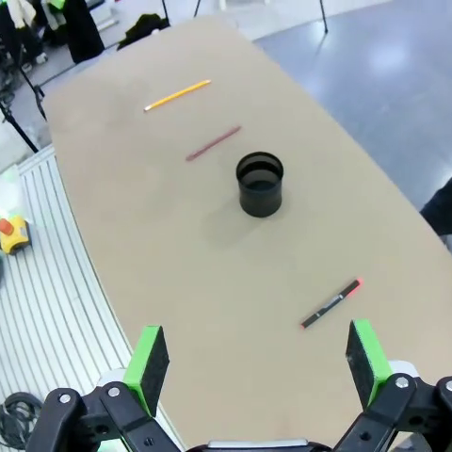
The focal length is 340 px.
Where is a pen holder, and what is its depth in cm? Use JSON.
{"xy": [258, 171], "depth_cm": 62.4}
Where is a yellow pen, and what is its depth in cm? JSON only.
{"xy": [206, 82], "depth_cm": 80.2}
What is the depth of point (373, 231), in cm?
62.8
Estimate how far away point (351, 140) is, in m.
0.709
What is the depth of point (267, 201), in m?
0.603
